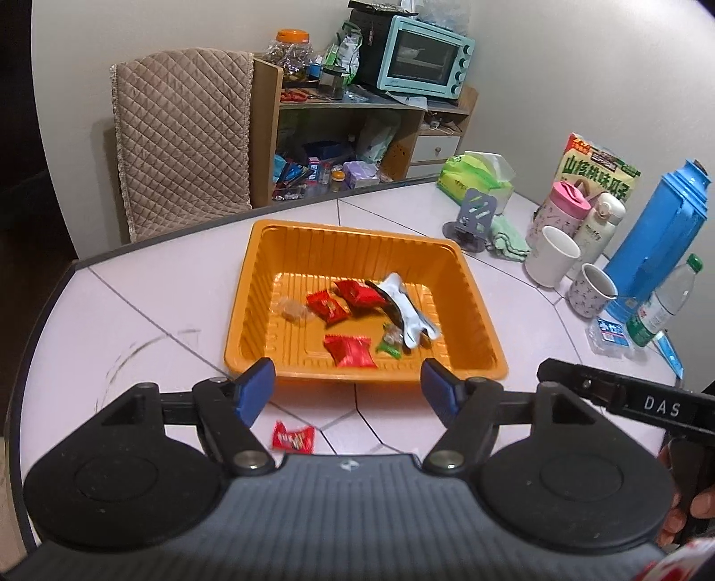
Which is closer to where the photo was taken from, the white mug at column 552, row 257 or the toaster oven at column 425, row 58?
white mug
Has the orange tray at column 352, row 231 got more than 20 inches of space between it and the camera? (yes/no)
no
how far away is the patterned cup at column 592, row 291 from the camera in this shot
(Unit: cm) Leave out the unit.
45.5
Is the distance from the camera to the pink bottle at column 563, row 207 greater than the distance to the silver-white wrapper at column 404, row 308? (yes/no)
yes
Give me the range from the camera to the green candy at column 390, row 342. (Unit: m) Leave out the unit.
0.376
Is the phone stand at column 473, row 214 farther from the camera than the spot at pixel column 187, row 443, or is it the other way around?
phone stand at column 473, row 214
